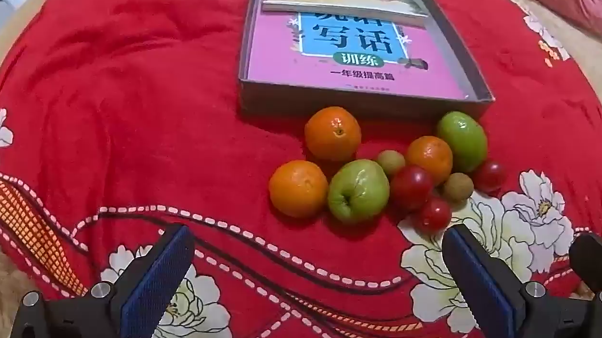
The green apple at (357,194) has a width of 43 mm.
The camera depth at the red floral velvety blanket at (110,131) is 195 mm.
